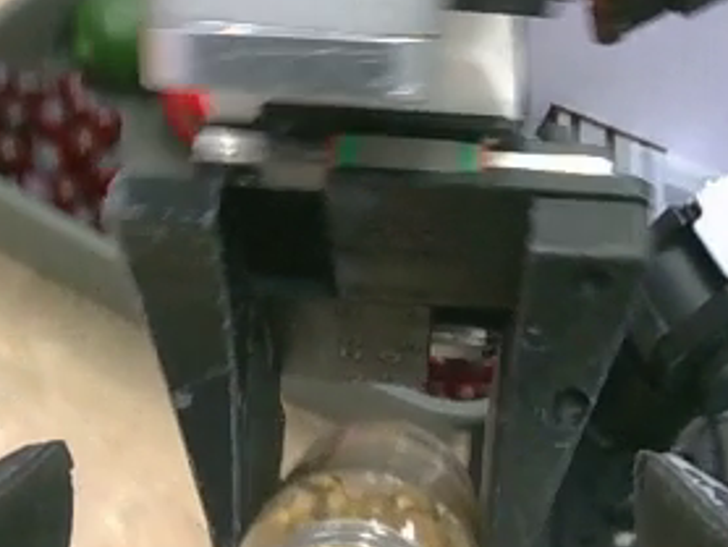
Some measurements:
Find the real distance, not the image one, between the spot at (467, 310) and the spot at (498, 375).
2.0 centimetres
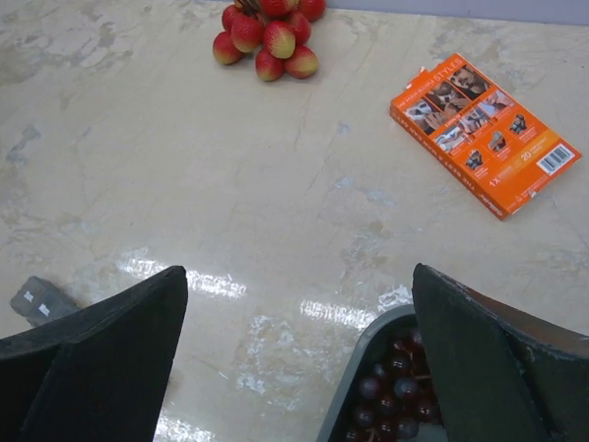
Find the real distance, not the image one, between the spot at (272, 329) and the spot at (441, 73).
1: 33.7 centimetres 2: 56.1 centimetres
1: 33.7 centimetres
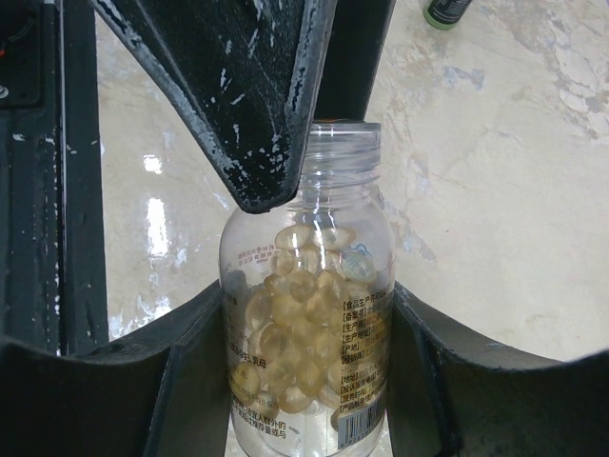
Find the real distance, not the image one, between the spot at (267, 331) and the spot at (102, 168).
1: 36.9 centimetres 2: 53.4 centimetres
1: 36.9 centimetres
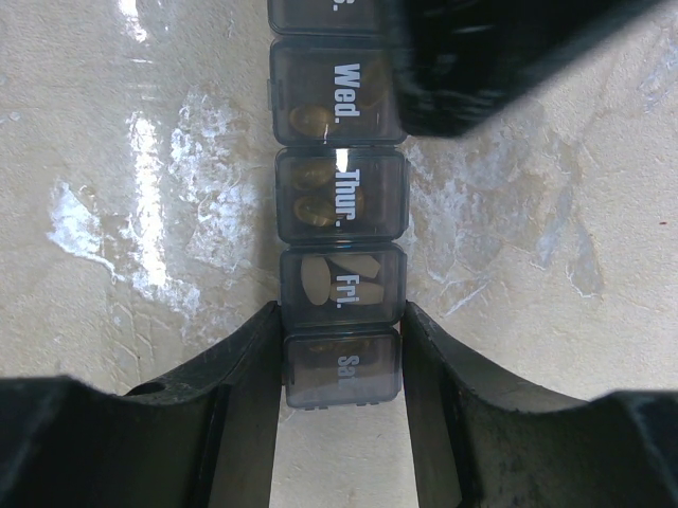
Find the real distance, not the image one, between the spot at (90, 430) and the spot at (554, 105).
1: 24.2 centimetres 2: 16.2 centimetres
2: 16.2 centimetres
